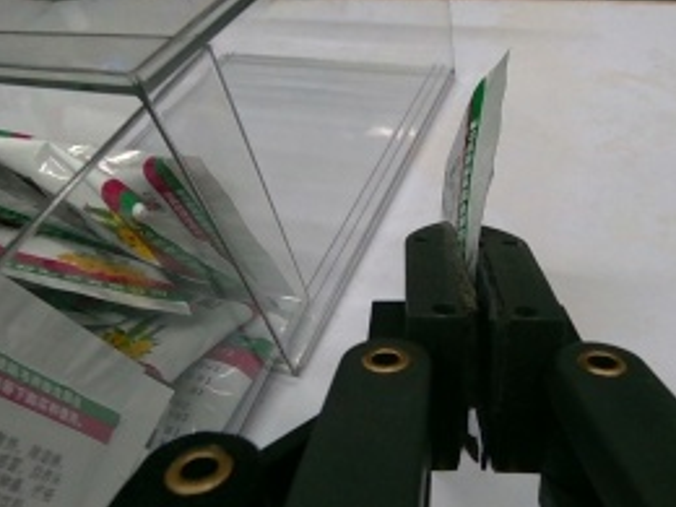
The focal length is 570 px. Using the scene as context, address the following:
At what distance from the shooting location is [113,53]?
4.92 inches

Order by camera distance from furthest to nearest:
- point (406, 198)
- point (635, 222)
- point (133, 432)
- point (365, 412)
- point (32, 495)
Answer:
point (406, 198)
point (635, 222)
point (133, 432)
point (32, 495)
point (365, 412)

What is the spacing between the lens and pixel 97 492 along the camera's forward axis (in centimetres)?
12.7

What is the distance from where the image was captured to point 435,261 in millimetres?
95

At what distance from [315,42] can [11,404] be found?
12.0 cm

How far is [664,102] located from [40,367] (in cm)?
26.3

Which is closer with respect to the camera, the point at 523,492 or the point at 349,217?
the point at 523,492

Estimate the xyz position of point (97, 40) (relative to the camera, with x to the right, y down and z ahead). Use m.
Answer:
(-0.052, -0.047, 0.133)

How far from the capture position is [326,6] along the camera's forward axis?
0.171 m

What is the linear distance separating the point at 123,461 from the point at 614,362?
0.109m

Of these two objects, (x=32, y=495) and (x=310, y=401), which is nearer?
(x=32, y=495)

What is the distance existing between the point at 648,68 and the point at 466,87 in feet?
0.302

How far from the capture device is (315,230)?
192mm

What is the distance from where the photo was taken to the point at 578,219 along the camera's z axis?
21.0cm

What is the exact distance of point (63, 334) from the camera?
0.378ft

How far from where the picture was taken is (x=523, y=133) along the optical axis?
25.1 cm

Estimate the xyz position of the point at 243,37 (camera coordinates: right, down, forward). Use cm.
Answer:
(-2.2, -5.1, 13.8)
